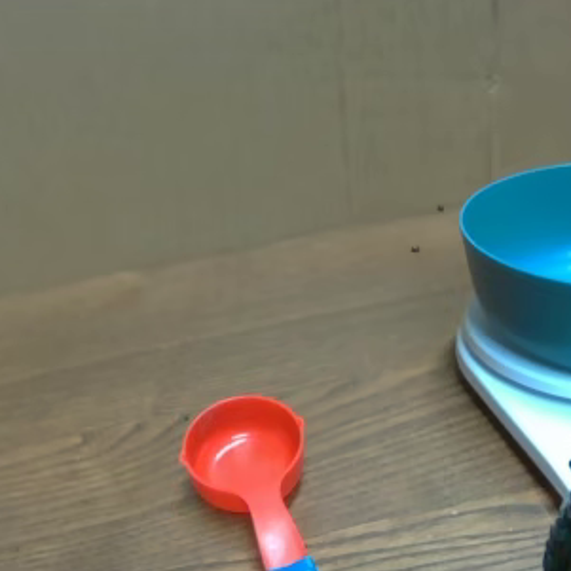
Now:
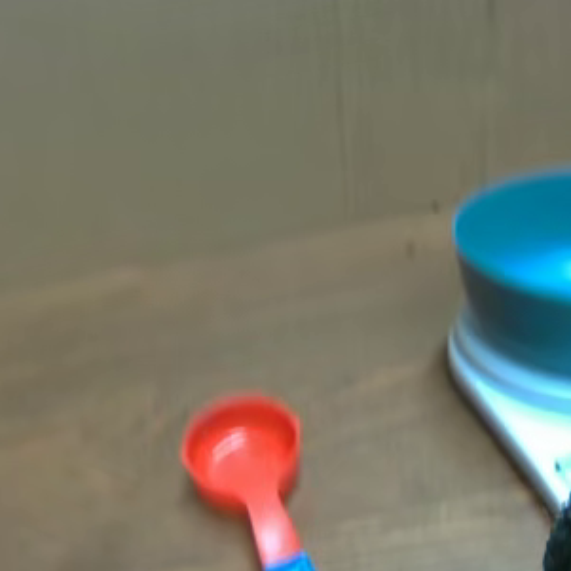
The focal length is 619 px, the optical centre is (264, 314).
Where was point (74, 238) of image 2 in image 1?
[76, 240]
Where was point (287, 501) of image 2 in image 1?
[290, 504]
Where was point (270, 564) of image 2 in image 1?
[273, 567]
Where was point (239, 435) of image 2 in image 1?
[241, 437]
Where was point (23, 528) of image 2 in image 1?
[19, 531]
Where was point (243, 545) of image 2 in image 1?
[246, 548]
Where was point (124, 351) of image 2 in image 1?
[125, 353]
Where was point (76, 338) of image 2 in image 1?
[77, 340]
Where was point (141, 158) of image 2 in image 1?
[143, 158]
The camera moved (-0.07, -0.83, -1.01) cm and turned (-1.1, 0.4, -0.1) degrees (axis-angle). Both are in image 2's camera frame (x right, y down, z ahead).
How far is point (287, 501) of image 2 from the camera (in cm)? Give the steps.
Same point in image 1: (290, 504)
Lens distortion: small
With the camera's turn undone = (290, 504) rotated by (1.1, -0.4, 0.1) degrees = (285, 491)
Shift in y = 491 - 501 = -10 px
Pixels from centre = 491 - 314 = 177 px
Depth = (focal length · move down - pixels from centre · move ahead) / shift = (619 · (-0.83) - 177 · (-1.01)) / (-10) = (-513.77 - (-178.77)) / (-10) = -335 / (-10) = 33.5 cm
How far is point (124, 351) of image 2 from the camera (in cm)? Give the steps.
Same point in image 1: (125, 353)
Lens distortion: small
With the camera's turn undone = (125, 353) rotated by (1.1, -0.4, 0.1) degrees = (121, 341)
Shift in y = 341 - 351 = -10 px
Pixels from centre = 341 - 314 = 27 px
Depth = (focal length · move down - pixels from centre · move ahead) / shift = (619 · (-0.83) - 27 · (-1.01)) / (-10) = (-513.77 - (-27.27)) / (-10) = -486.5 / (-10) = 48.6 cm
